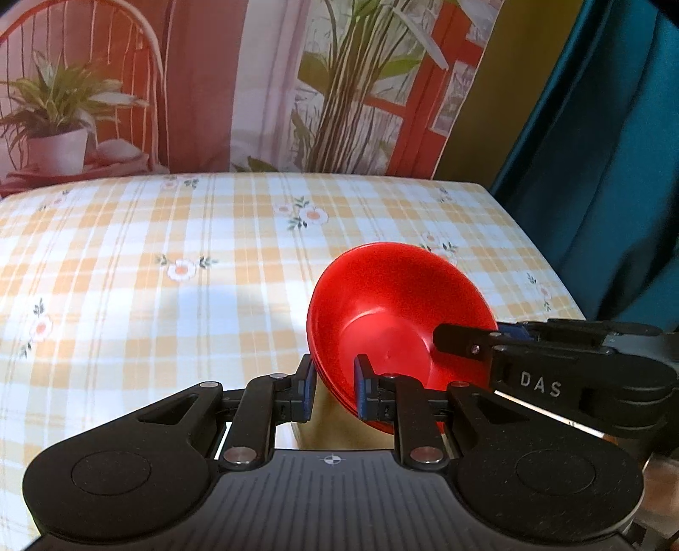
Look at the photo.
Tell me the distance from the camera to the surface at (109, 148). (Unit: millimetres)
It's about 388 millimeters away.
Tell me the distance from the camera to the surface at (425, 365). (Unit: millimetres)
It's about 195 millimeters away.
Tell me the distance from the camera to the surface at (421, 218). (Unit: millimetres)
It's about 431 millimeters away.
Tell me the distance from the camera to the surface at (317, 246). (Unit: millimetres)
It's about 344 millimeters away.
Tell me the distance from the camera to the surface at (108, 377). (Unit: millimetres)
It's about 197 millimeters away.
